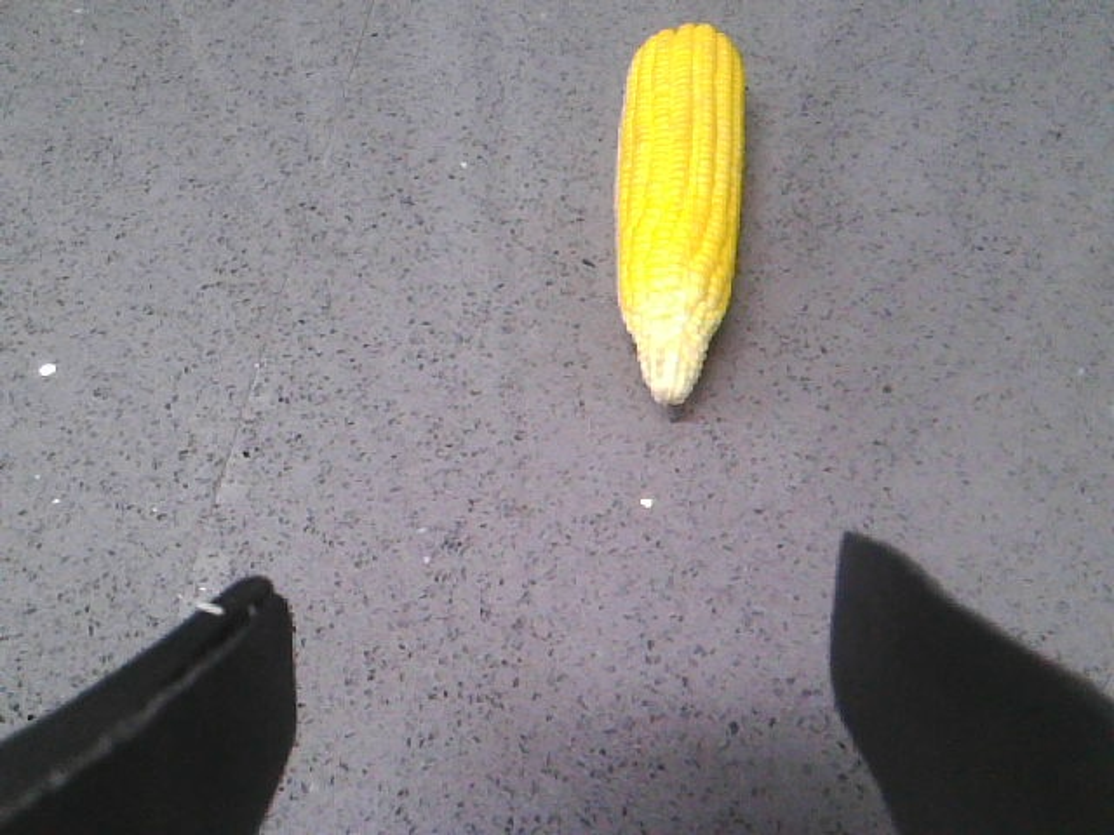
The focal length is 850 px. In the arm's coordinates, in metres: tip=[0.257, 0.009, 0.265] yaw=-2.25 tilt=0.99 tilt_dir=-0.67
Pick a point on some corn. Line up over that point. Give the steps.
Corn: pixel (679, 173)
Going straight down, the gripper lands at: (591, 833)
Error right in the picture ≈ 0.042 m
Error up in the picture ≈ 0.211 m
Picture right, in the arm's axes = (cos(yaw), sin(yaw)) = (cos(-2.25), sin(-2.25)) = (-0.628, -0.778)
Picture up, in the arm's axes = (-sin(yaw), cos(yaw)) = (0.778, -0.628)
Move = error right × picture right + error up × picture up = 0.042 × (-0.628, -0.778) + 0.211 × (0.778, -0.628) = (0.138, -0.165) m
Target = tip + move = (0.257, 0.009) + (0.138, -0.165) = (0.395, -0.156) m
Distance to move = √(0.138² + (-0.165)²) = 0.215 m
Lined up before the move (within 0.02 m)? 0.215 ≥ 0.02, so no
